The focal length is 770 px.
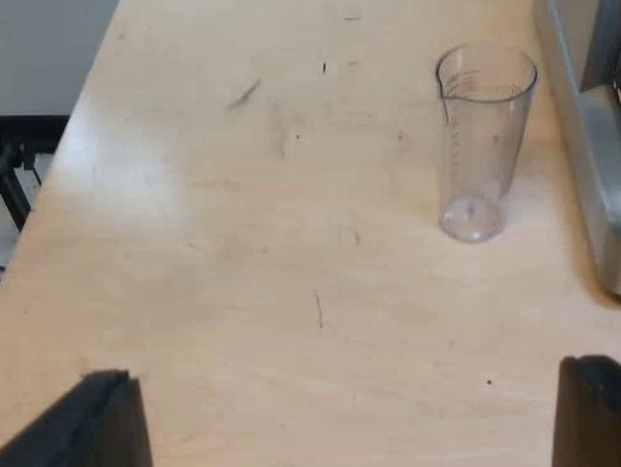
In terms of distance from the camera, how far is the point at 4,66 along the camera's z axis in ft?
5.15

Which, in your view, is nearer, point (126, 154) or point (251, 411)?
point (251, 411)

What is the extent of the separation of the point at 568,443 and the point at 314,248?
14.58 inches

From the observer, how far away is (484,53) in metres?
0.41

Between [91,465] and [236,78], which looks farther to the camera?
[236,78]

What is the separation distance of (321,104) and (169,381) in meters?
0.25

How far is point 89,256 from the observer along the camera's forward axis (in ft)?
1.61

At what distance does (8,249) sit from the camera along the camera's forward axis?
1.60 meters

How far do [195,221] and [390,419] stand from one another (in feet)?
0.63

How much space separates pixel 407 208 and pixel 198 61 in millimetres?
237

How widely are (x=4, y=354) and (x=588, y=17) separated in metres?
0.40

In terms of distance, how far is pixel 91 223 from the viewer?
512 mm

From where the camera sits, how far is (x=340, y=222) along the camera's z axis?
0.49m

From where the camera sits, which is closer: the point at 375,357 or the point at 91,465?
the point at 91,465

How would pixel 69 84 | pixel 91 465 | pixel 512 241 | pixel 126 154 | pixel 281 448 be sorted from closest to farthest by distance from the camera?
pixel 91 465 < pixel 281 448 < pixel 512 241 < pixel 126 154 < pixel 69 84

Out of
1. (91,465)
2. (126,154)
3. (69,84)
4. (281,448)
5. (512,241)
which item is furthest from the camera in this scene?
(69,84)

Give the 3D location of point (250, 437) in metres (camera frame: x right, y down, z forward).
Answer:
(-0.031, 0.105, 0.396)

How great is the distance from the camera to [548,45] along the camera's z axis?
1.833 ft

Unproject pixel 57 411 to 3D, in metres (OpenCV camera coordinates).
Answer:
(-0.033, 0.023, 0.101)

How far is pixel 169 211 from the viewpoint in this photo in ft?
1.68

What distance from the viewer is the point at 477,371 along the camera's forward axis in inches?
16.13

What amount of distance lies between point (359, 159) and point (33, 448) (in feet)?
1.49

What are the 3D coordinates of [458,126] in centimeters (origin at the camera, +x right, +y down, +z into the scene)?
(7.6, -5.5, 39.4)
